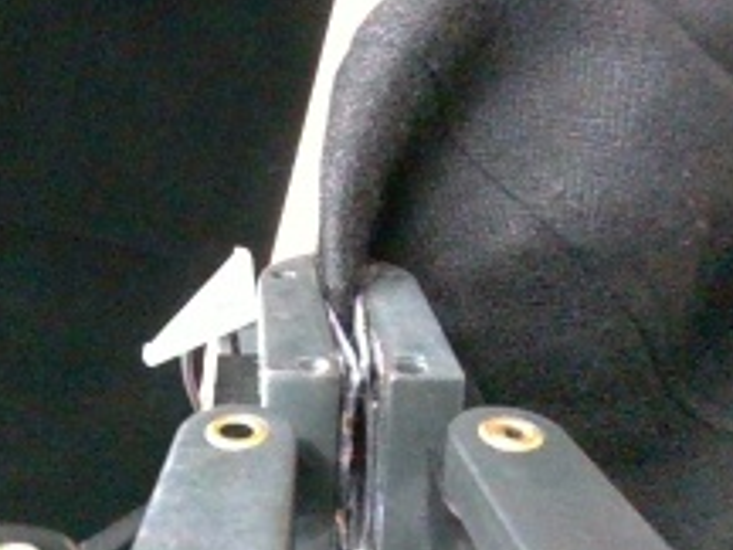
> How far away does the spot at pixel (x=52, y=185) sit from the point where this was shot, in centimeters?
119.5 cm
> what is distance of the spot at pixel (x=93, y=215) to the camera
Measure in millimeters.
1248 mm
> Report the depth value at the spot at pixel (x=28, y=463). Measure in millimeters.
1295 mm
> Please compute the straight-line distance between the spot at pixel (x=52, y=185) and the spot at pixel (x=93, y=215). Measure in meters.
0.089 m
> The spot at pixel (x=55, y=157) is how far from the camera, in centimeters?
118.8 cm
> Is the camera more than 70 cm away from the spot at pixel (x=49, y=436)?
Yep
